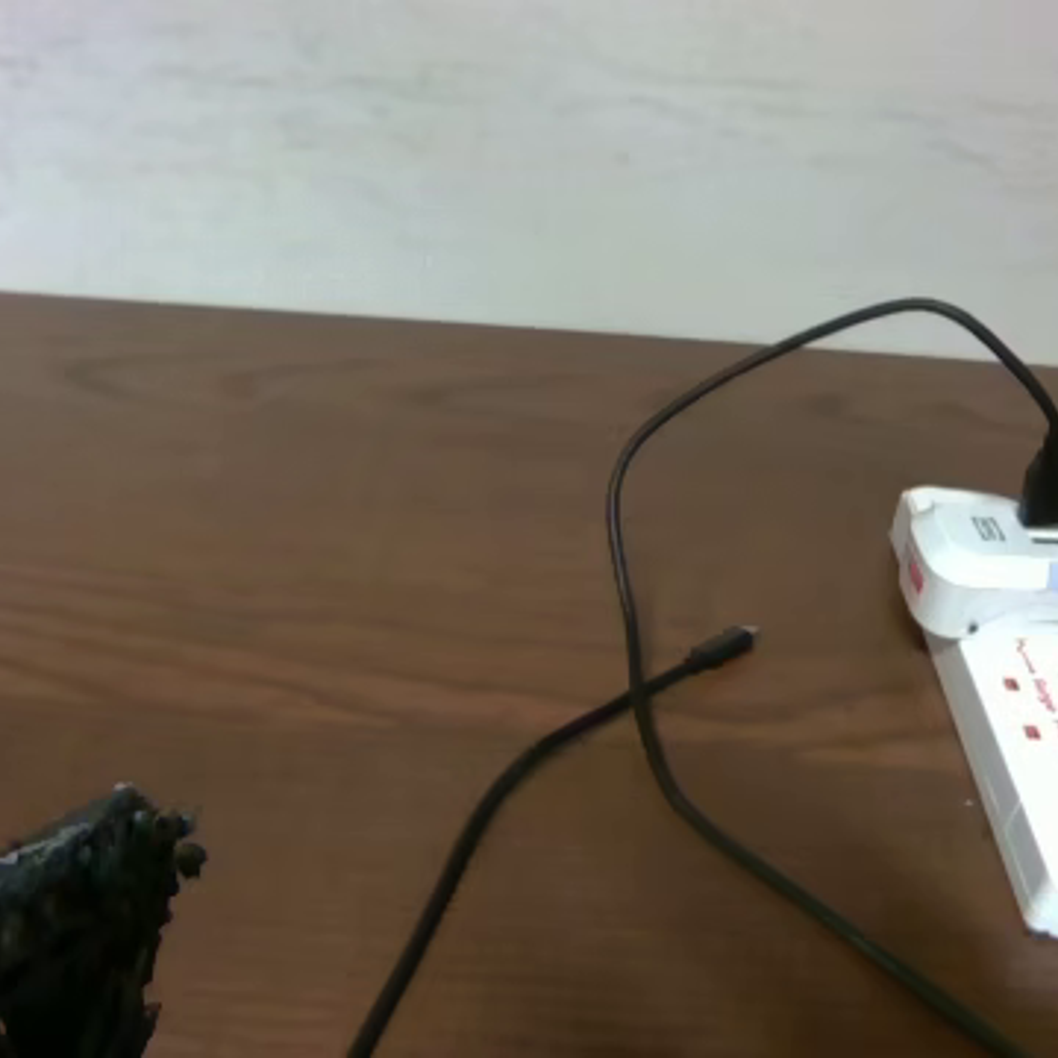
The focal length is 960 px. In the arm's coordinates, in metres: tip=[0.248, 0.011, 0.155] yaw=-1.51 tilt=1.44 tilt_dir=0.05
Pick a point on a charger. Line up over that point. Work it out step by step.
Charger: pixel (1003, 583)
Going straight down, the gripper lands: below the image
Offset right in the image: about 0.146 m
Offset up in the image: about 0.227 m
Image right, in the arm's axes = (cos(yaw), sin(yaw)) = (cos(-1.51), sin(-1.51)) = (0.061, -0.998)
Image up, in the arm's axes = (-sin(yaw), cos(yaw)) = (0.998, 0.061)
Move = offset right * image right + offset up * image up = 0.146 * (0.061, -0.998) + 0.227 * (0.998, 0.061) = (0.235, -0.132) m
Goal = tip + move = (0.248, 0.011) + (0.235, -0.132) = (0.483, -0.121) m
Distance to move = sqrt(0.235^2 + (-0.132)^2) = 0.270 m
Already lined up (within 0.02 m)? 0.270 >= 0.02, so no
